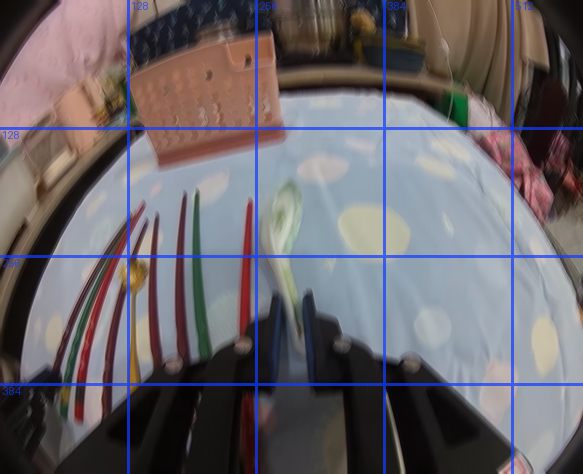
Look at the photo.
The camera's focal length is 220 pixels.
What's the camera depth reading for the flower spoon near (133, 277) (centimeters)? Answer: Approx. 14.5 cm
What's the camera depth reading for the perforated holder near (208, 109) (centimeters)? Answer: Approx. 21.6 cm
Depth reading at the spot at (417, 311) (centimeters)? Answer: Approx. 11.4 cm
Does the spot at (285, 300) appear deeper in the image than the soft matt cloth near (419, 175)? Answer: Nope
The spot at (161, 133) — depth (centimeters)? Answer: Approx. 22.9 cm
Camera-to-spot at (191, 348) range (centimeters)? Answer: Approx. 11.6 cm
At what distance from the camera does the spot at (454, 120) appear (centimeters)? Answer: Approx. 57.6 cm
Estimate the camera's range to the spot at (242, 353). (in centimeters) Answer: Approx. 7.2 cm
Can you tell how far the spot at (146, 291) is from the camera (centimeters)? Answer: Approx. 14.6 cm
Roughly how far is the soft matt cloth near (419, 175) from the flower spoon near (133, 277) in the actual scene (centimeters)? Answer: Approx. 26.9 cm
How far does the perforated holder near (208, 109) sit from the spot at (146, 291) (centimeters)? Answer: Approx. 20.6 cm
